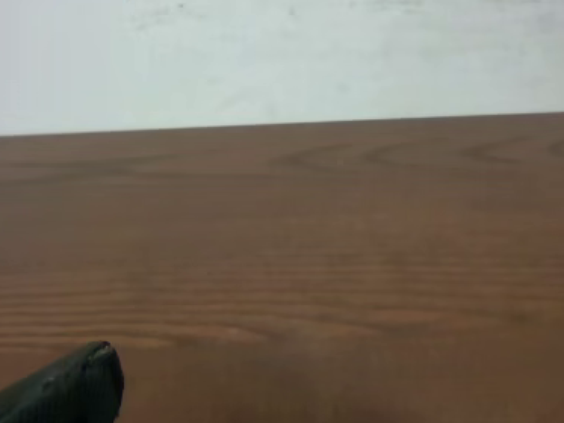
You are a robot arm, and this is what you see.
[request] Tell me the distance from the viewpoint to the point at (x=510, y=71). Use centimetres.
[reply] Seen from the camera, the point at (x=510, y=71) lies at a depth of 53.6 cm.
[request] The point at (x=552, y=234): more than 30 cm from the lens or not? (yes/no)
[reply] yes
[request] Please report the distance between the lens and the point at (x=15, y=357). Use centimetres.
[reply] From the viewpoint of this photo, the point at (x=15, y=357) is 33.6 cm away.
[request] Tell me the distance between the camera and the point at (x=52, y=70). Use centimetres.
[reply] In this image, the depth of the point at (x=52, y=70) is roughly 56.8 cm.
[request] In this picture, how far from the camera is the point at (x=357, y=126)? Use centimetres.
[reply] The point at (x=357, y=126) has a depth from the camera of 57.3 cm.
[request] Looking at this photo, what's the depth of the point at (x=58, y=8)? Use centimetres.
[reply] From the viewpoint of this photo, the point at (x=58, y=8) is 53.1 cm away.
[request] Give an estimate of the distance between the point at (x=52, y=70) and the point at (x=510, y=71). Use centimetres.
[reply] The distance of the point at (x=52, y=70) from the point at (x=510, y=71) is about 51.4 cm.
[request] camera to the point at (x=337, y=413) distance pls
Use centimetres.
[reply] The scene depth at the point at (x=337, y=413) is 27.2 cm.
